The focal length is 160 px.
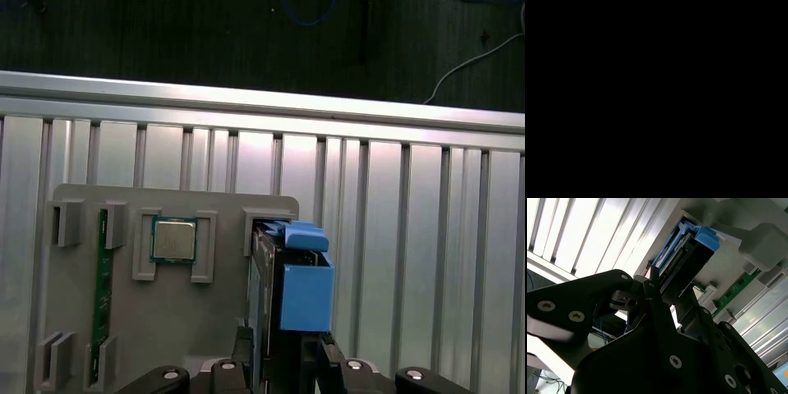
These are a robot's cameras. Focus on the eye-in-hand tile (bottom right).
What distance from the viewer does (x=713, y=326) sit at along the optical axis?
10.8cm

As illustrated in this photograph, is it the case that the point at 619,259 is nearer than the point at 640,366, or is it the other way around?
the point at 640,366

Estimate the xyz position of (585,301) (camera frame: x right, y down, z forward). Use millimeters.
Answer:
(-34, 3, 76)

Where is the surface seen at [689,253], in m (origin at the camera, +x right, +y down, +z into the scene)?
(0.022, -0.028, 0.111)

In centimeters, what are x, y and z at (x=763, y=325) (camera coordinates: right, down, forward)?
(21.6, 6.1, 32.4)

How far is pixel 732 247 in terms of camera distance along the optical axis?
9.94 inches

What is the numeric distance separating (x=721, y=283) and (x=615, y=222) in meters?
0.202

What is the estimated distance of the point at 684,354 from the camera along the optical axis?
70 millimetres

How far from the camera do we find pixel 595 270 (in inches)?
11.58

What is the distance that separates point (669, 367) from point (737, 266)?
253 mm

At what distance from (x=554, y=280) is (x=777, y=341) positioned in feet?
1.564

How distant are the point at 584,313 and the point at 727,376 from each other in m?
0.067

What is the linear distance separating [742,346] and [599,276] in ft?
0.332

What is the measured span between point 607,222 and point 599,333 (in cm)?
111.7

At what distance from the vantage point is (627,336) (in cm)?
7.5

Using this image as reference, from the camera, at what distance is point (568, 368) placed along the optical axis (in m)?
0.060

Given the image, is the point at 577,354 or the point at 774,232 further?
the point at 774,232

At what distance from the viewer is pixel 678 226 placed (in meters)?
0.226

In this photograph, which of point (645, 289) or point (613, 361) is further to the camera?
point (645, 289)

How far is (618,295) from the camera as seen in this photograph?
10.5cm

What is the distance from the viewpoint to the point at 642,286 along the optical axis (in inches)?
4.62

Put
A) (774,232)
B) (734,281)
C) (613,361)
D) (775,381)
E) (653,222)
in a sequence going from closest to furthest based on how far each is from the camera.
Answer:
1. (613,361)
2. (775,381)
3. (774,232)
4. (653,222)
5. (734,281)

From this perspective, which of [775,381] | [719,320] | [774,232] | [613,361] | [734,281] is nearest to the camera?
[613,361]
